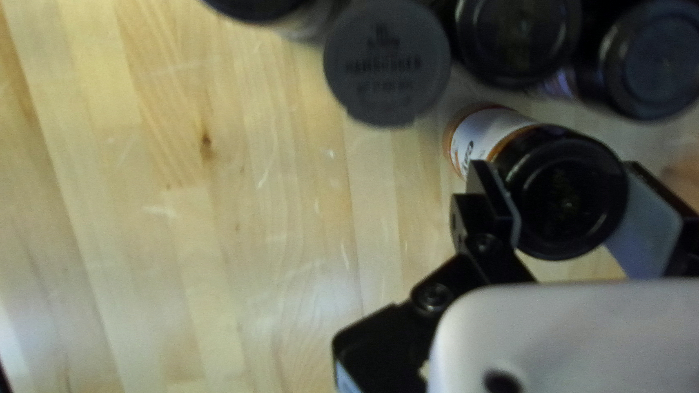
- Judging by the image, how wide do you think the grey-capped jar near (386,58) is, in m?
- ~0.040 meters
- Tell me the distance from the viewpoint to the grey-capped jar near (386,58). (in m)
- ~0.135 meters
